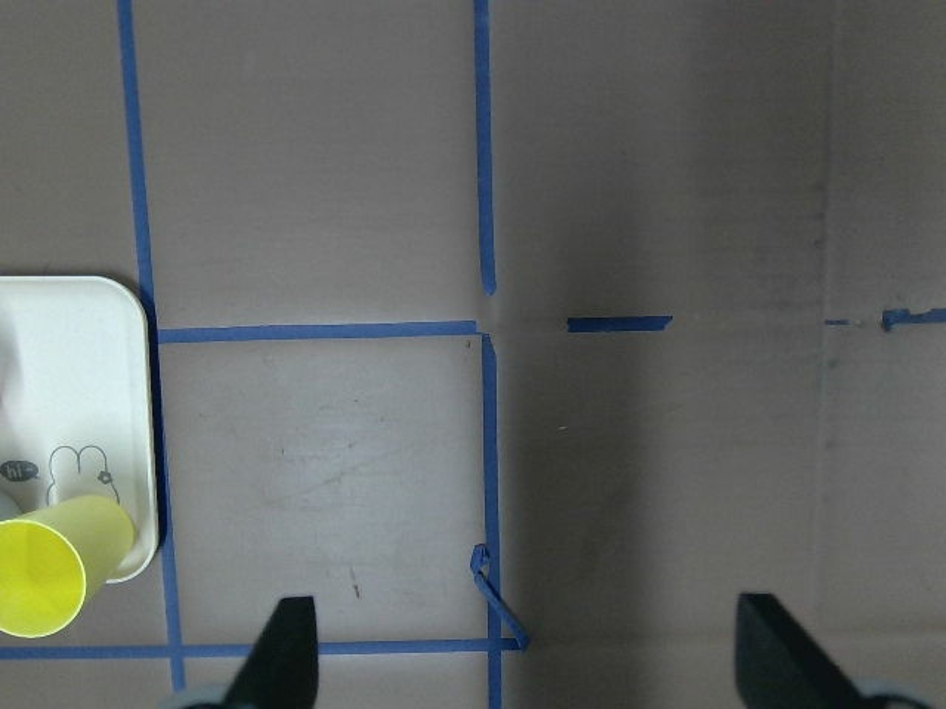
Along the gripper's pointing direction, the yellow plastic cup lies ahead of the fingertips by 30 centimeters.
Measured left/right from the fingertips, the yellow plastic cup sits 30 centimeters left.
